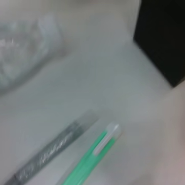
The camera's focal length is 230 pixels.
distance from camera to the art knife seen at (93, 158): 232 mm.
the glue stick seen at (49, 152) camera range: 235 mm.
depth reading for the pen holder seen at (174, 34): 189 mm.
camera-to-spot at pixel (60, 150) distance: 238 mm.
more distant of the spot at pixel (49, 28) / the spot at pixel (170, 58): The spot at pixel (49, 28).
